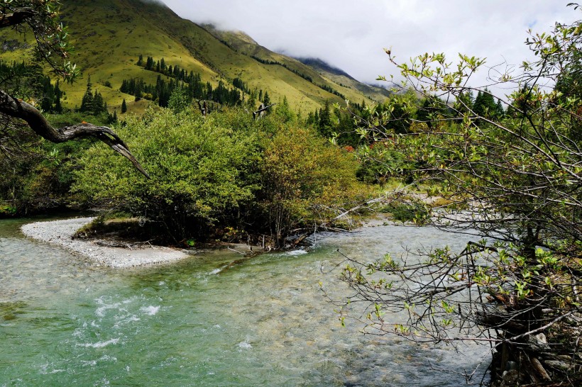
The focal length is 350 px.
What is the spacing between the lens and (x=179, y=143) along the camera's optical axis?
23891 millimetres

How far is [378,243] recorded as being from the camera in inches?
990

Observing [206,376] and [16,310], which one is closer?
[206,376]

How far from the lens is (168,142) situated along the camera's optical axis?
2350 centimetres

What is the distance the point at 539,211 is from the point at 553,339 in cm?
388

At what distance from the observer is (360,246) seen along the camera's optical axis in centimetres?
2412

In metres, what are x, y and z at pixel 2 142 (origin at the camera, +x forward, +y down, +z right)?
(6.94, -1.02, -5.79)

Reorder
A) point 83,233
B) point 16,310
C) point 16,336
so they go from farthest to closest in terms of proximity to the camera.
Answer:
point 83,233 → point 16,310 → point 16,336

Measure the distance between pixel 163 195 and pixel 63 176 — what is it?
2876cm

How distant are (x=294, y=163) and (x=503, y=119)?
19515 millimetres

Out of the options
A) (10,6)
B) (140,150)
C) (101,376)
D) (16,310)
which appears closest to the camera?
(10,6)

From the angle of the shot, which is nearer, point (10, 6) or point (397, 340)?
point (10, 6)

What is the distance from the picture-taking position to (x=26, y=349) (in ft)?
30.2

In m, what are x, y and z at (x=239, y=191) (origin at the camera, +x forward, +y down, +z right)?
(23.53, -0.12, -3.50)

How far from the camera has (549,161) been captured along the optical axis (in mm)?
3932

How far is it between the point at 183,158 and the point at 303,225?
12.1m

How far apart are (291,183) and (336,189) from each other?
3487mm

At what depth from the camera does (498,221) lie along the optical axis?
4.56m

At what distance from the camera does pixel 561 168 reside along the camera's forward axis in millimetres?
3750

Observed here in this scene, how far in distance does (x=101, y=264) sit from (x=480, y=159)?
19.5 meters

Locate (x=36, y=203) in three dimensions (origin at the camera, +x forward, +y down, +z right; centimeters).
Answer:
(4275, 127, -3146)

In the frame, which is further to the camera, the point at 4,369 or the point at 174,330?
the point at 174,330

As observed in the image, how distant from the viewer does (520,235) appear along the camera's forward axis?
5.48 m
